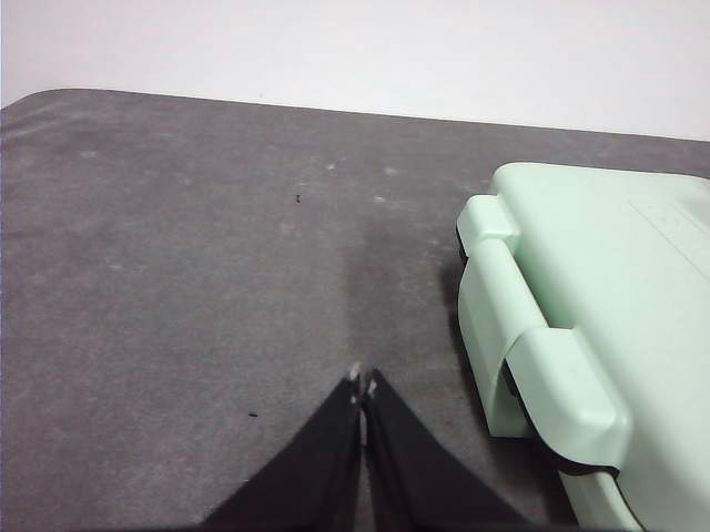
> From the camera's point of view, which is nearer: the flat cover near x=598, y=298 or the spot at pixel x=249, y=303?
The flat cover near x=598, y=298 is closer to the camera.
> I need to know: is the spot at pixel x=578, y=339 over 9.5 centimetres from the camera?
yes
